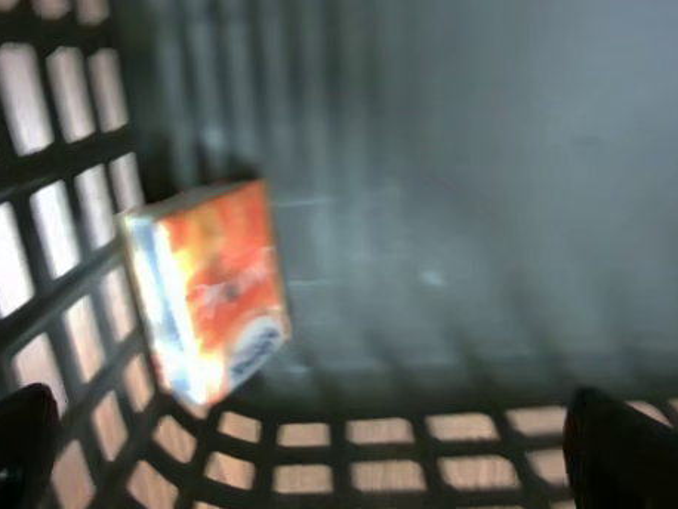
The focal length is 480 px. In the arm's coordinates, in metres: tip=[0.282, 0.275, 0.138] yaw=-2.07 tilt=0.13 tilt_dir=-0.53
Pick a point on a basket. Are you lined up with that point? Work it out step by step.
Basket: at (468, 311)
Going straight down, the gripper lands at: (301, 234)
Error right in the image ≈ 0.075 m
Error up in the image ≈ -0.034 m
Image right, in the arm's axes = (cos(yaw), sin(yaw)) = (cos(-2.07), sin(-2.07)) = (-0.479, -0.878)
Image up, in the arm's axes = (-sin(yaw), cos(yaw)) = (0.878, -0.479)
Move = error right * image right + error up * image up = 0.075 * (-0.479, -0.878) + (-0.034) * (0.878, -0.479) = (-0.066, -0.050) m
Goal = tip + move = (0.282, 0.275) + (-0.066, -0.050) = (0.216, 0.225) m
Distance to move = sqrt((-0.066)^2 + (-0.050)^2) = 0.083 m
Lined up (within 0.02 m)? 0.083 >= 0.02, so no
